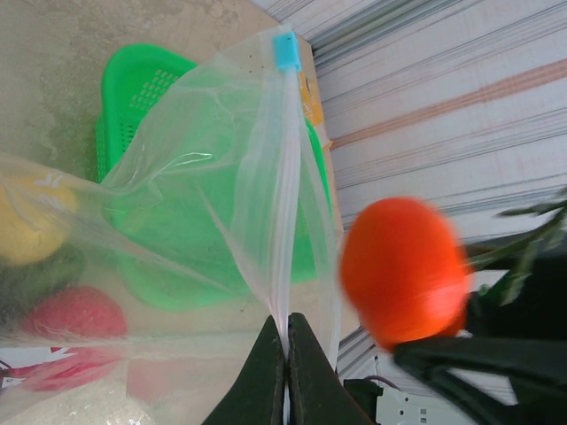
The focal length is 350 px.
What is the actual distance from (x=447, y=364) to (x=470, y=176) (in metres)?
0.693

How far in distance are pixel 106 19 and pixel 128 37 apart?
0.030m

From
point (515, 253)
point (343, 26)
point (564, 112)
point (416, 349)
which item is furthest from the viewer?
point (343, 26)

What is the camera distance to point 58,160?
34.6cm

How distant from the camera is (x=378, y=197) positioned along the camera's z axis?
33.12 inches

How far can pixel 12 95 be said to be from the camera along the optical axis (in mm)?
326

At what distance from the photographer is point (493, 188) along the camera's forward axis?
2.306 feet

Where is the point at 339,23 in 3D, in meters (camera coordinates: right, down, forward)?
(0.147, -0.459, 0.842)

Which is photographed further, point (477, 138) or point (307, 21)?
point (307, 21)

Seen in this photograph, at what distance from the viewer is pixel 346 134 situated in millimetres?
886

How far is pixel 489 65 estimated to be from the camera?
0.703m

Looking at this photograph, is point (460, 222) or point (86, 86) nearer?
point (86, 86)

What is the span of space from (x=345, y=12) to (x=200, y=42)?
428 millimetres

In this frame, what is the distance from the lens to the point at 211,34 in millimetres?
572

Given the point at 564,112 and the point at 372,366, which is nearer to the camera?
the point at 564,112

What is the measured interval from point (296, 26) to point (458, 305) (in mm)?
840

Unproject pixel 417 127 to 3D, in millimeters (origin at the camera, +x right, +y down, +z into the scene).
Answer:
(315, -188, 786)

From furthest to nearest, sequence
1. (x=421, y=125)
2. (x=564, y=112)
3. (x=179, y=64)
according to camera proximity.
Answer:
(x=421, y=125) → (x=564, y=112) → (x=179, y=64)

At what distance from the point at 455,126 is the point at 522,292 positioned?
67.5 centimetres

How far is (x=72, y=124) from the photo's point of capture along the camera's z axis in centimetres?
36.4

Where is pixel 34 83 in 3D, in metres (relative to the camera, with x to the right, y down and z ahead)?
(-0.246, -0.127, 0.342)

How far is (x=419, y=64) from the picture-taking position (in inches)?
30.74

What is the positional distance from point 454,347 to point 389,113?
0.772 meters
